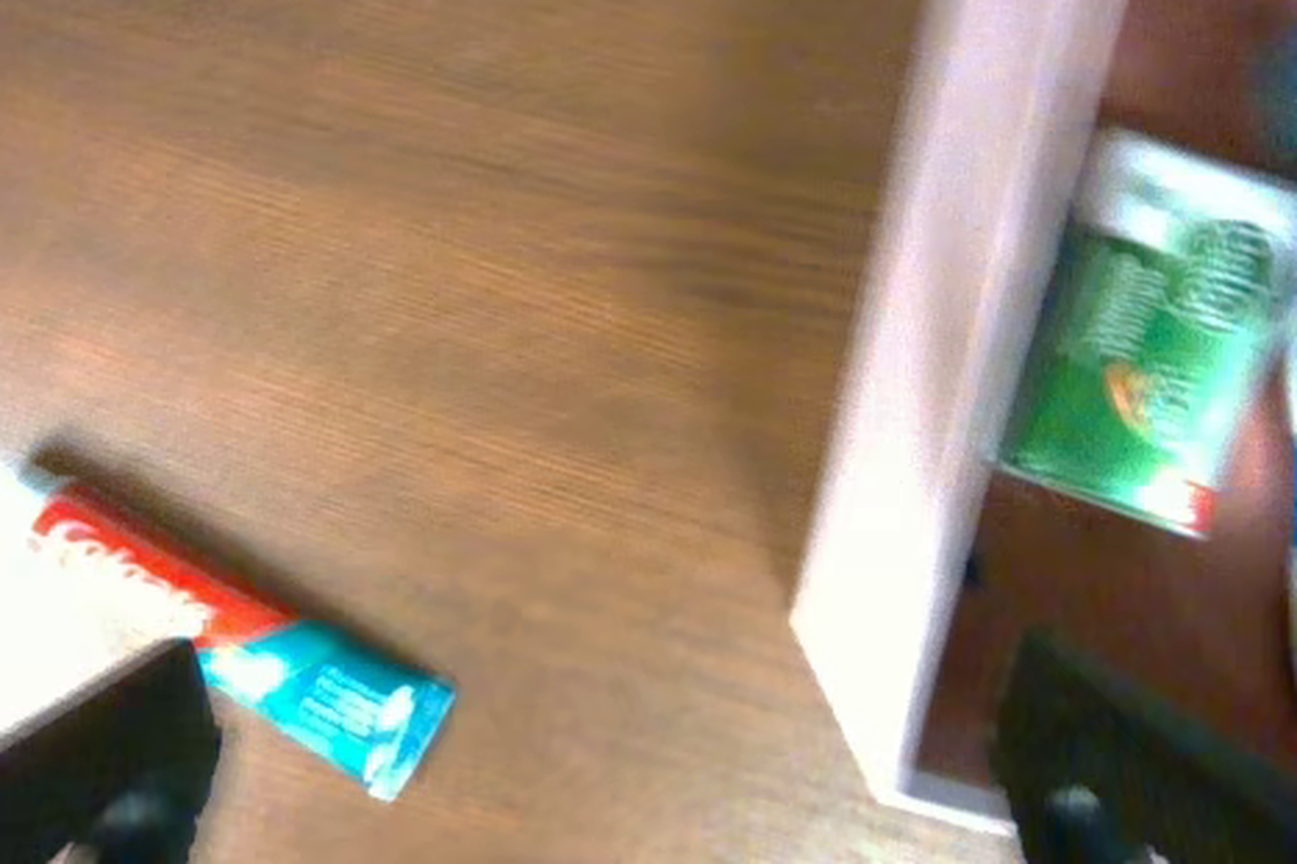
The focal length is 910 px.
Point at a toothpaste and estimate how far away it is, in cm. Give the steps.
Location: (348, 701)
Endpoints: (29, 532), (427, 749)
Span in the image = √((427 - 29)² + (749 - 532)²) = 453 px
True span ≈ 12.3 cm
Depth = focal length · true span / span in the image = 910 · 12.3 / 453 = 24.7 cm
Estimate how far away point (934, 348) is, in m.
0.194
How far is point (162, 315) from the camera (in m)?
0.255
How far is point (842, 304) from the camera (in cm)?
24.9
